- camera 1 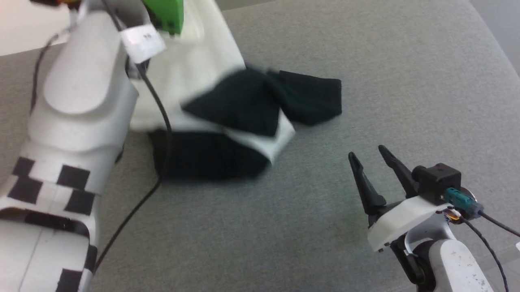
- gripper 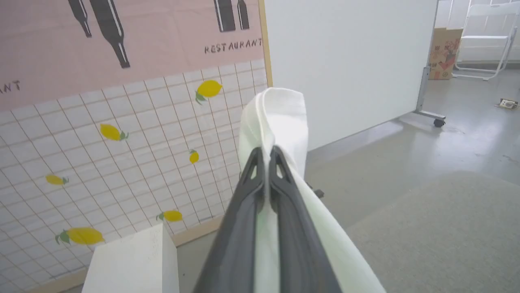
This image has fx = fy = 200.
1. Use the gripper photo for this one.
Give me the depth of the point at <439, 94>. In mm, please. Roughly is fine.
Estimated at 1682 mm.
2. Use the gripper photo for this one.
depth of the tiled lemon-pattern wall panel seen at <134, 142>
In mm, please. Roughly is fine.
Roughly 534 mm from the viewpoint.
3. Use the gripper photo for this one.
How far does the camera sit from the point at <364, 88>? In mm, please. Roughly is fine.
About 1031 mm from the camera.
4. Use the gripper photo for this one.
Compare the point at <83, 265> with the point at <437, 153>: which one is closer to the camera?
Closer: the point at <83, 265>
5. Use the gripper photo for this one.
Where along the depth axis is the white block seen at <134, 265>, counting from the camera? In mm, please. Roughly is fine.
The camera is 550 mm from the white block seen at <134, 265>.
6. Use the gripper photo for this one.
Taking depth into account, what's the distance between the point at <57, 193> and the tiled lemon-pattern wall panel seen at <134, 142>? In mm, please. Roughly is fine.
Around 240 mm, point to point.
